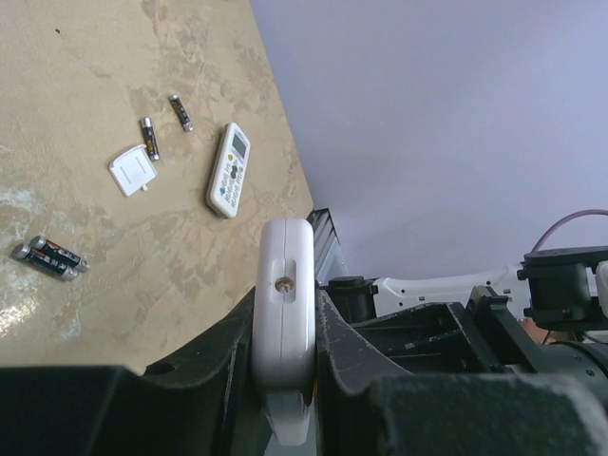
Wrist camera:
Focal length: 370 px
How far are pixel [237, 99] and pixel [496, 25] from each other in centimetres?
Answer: 44.0
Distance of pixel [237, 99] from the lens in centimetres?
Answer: 56.0
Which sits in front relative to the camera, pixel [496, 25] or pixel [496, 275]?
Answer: pixel [496, 275]
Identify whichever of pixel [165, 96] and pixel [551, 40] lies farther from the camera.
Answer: pixel [551, 40]
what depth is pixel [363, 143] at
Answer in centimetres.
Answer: 75.0
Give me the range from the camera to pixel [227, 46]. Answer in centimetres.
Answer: 55.3
